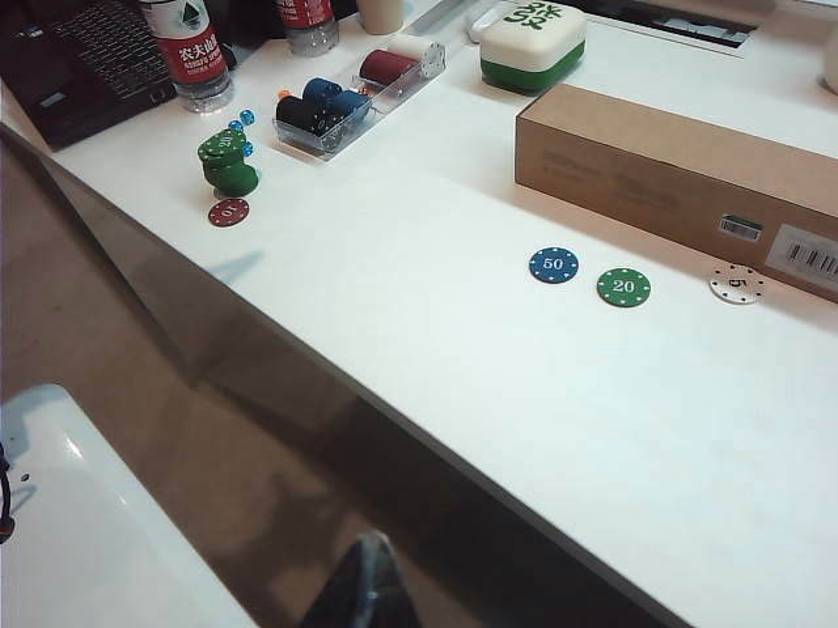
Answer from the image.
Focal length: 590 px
Q1. For alignment with the green chip near 621,287, what lateral step should the arm take, in m? Just the number. Use signs: + is left.
A1. -0.150

Q2. Along the approach axis only, how far from the fingertips to the green chip near 621,287, in m? Just the number.
A2. 0.336

Q3. L/R offset to the box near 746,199 from the tips, in m? Just the number. Use signs: + is left.
A3. -0.224

Q4. how far do I still have to push forward to be even with the blue chip near 554,264
Report lengths in m. Just the number.
A4. 0.365

Q5. Gripper needs to go left or right to reach the blue chip near 554,264?
A5. right

Q6. Along the tool's pointing axis, how far past the tip is the box, in m? Just the number.
A6. 0.338

